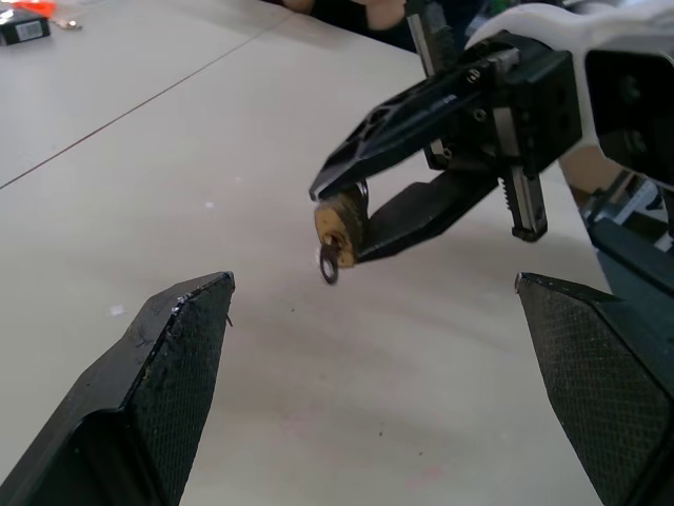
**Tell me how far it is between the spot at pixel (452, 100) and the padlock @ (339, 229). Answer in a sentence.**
distance from the spot at pixel (452, 100) to the padlock @ (339, 229) is roughly 57 millimeters

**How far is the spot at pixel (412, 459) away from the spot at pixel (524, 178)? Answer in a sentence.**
The real-world distance between the spot at pixel (412, 459) and the spot at pixel (524, 178) is approximately 120 millimeters.

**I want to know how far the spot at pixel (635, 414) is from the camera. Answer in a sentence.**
The spot at pixel (635, 414) has a depth from the camera of 61 millimeters.

